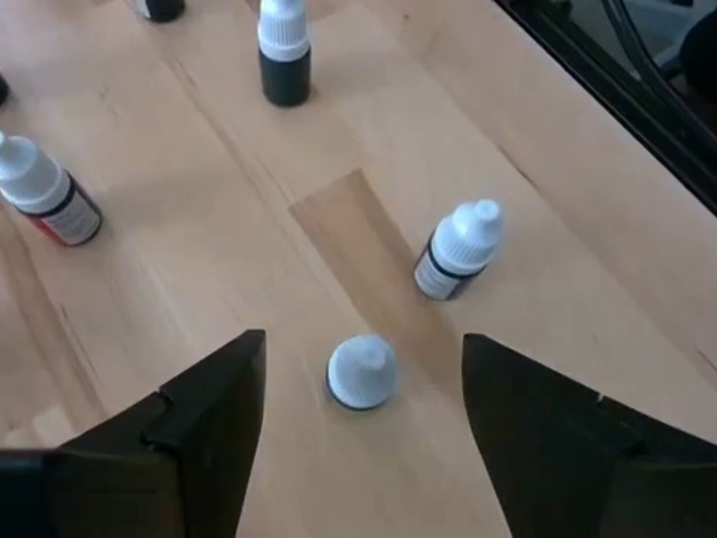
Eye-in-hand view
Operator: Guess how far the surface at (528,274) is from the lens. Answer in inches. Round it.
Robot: 7 in
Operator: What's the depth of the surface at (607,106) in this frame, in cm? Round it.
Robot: 20 cm
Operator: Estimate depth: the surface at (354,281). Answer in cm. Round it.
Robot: 16 cm
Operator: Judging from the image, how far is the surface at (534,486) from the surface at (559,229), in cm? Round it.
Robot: 12 cm
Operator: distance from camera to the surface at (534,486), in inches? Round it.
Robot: 3 in
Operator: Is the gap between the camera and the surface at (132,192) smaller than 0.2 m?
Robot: yep
